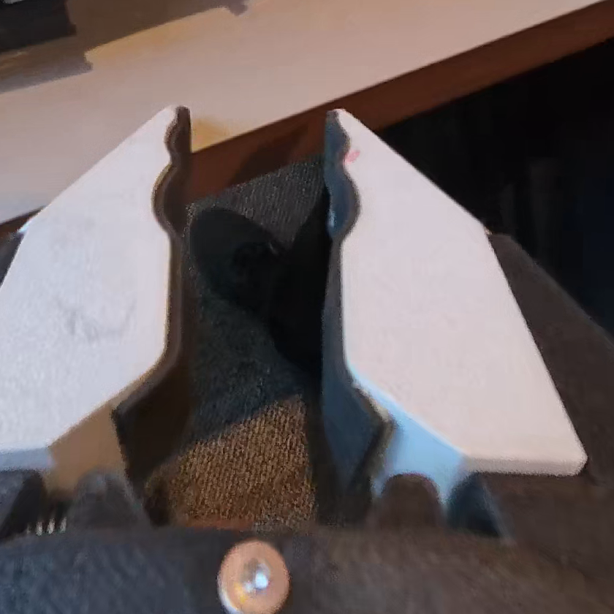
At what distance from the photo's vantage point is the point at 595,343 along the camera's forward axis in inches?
3.23

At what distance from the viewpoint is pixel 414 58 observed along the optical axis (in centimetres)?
16.0

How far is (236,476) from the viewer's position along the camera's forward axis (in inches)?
31.00

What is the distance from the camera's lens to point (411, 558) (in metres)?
0.06

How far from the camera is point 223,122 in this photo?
0.15m
